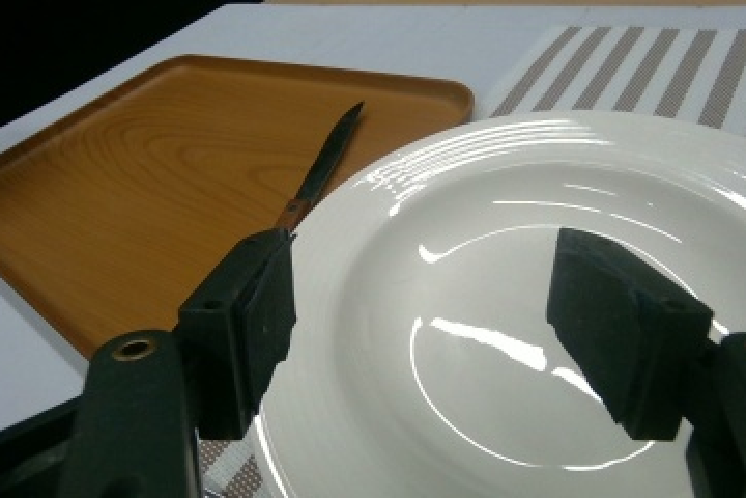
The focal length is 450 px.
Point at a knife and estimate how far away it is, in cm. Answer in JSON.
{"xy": [305, 189], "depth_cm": 26.4}
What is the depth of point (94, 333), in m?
0.227
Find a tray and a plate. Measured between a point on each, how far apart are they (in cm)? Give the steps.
Tray: pixel (108, 210), depth ≈ 30.6 cm
Plate: pixel (432, 401), depth ≈ 16.0 cm
Offset in the image plane ≈ 22.1 cm
Depth offset = 30.6 - 16.0 = 14.6 cm
Total distance = √(offset in the image plane² + depth offset²) = √(22.1² + 14.6²) = 26.5 cm
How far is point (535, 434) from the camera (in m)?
0.145
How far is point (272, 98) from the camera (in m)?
0.378
